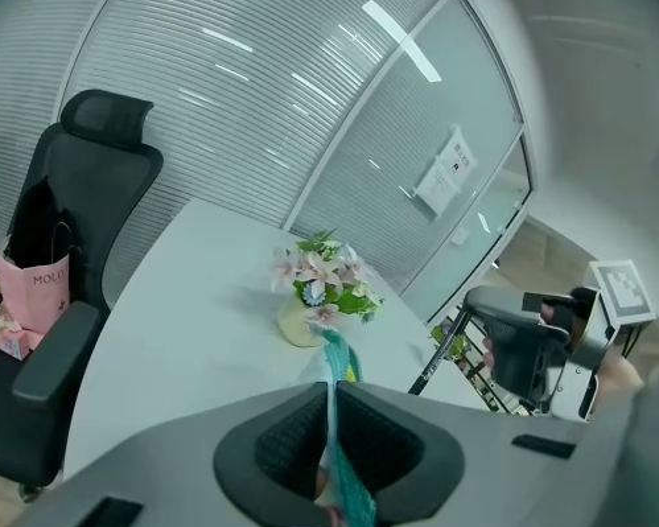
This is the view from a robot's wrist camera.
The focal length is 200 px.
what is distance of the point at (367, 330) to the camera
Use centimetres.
53.2cm
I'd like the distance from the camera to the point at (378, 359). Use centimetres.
43.7cm
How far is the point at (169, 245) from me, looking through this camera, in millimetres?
382mm
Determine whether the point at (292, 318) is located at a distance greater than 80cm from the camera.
no
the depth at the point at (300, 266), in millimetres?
312mm
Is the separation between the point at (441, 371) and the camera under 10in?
no
